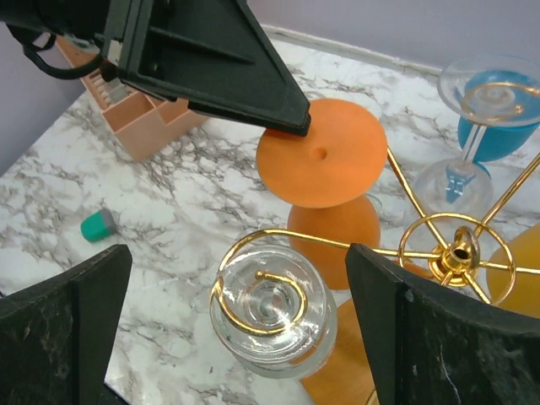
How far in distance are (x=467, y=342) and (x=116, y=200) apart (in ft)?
2.148

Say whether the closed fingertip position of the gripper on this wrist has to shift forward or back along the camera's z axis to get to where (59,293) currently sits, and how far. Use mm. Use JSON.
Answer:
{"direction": "back", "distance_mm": 57}

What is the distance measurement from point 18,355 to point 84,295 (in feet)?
0.100

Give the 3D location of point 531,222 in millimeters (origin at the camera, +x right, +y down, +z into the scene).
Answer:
(367, 28, 527)

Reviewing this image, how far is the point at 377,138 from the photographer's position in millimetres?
206

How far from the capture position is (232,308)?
6.97 inches

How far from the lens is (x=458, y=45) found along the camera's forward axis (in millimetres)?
650

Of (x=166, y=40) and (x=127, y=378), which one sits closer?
(x=166, y=40)

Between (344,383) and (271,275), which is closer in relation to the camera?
(271,275)

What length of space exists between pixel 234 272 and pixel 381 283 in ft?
0.290

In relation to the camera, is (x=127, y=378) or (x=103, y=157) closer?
(x=127, y=378)

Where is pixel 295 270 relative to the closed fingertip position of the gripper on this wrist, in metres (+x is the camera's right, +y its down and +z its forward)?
(0.025, 0.013, 0.030)

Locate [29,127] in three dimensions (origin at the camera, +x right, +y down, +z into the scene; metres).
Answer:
(-0.522, -0.162, 0.766)

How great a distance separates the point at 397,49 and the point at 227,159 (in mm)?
393

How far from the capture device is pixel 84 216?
636 mm

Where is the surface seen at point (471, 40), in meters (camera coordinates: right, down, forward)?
(0.340, -0.274, 0.632)

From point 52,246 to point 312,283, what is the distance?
1.942 feet

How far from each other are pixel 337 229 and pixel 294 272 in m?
0.087

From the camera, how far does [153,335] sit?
0.518m

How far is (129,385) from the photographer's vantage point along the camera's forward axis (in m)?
0.488

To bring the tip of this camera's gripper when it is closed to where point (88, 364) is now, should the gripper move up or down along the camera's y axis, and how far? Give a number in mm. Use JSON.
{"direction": "down", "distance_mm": 29}

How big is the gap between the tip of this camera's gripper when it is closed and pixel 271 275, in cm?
3.4

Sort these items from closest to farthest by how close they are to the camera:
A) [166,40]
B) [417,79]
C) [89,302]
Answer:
1. [89,302]
2. [166,40]
3. [417,79]

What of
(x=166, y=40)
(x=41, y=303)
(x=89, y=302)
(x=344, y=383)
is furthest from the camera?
(x=344, y=383)

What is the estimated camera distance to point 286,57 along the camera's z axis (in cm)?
76.2

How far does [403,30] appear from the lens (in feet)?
2.224

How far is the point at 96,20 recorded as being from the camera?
0.604 feet
